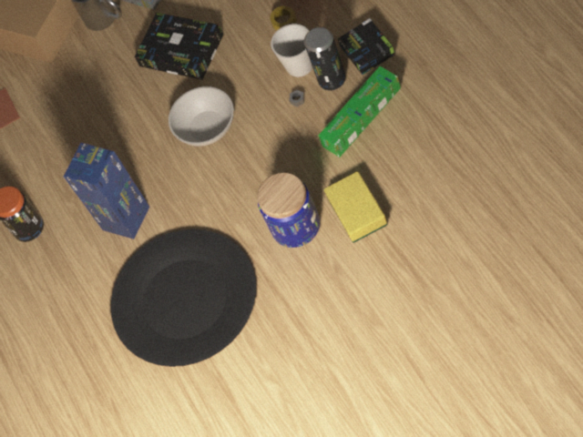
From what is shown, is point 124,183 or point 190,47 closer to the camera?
point 124,183

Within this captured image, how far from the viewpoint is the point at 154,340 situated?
233.2 cm

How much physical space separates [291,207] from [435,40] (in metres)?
0.47

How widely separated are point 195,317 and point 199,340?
4.8 cm

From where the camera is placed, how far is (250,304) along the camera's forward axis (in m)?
2.32

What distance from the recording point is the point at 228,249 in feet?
7.81

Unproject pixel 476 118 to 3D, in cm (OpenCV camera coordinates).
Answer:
(32.9, -17.7, 241.1)

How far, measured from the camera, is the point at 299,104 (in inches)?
98.49

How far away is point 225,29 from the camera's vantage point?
103.47 inches

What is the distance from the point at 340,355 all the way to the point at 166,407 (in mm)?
305

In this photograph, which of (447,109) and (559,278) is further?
(447,109)

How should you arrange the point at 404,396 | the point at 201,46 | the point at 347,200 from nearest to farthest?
the point at 404,396, the point at 347,200, the point at 201,46

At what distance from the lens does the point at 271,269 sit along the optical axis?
2.36 metres

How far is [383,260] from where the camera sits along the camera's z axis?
2.32m

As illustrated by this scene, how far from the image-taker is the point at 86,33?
2.70 meters

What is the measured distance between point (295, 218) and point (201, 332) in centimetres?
25.8

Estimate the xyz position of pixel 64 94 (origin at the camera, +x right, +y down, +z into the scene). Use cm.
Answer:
(-44.1, -24.1, 263.9)
